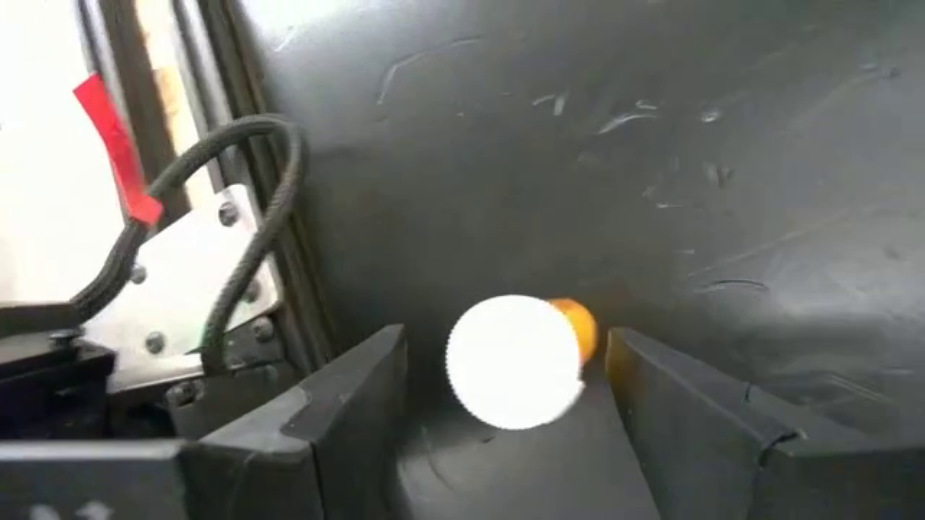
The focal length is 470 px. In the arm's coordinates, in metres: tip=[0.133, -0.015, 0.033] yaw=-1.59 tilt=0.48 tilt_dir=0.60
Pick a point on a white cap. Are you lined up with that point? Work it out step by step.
White cap: at (513, 363)
Where the gripper would land: (509, 345)
Offset right in the picture: about 0.002 m
Offset up in the picture: about -0.003 m
Picture right, in the arm's axes = (cos(yaw), sin(yaw)) = (cos(-1.59), sin(-1.59)) = (-0.019, -1.000)
Picture up, in the arm's axes = (-sin(yaw), cos(yaw)) = (1.000, -0.019)
Move = offset right * picture right + offset up * picture up = 0.002 * (-0.019, -1.000) + (-0.003) * (1.000, -0.019) = (-0.003, -0.002) m
Goal = tip + move = (0.133, -0.015) + (-0.003, -0.002) = (0.130, -0.017) m
Length of the move = sqrt((-0.003)^2 + (-0.002)^2) = 0.004 m
Lined up (within 0.02 m)? 0.004 < 0.02, so yes
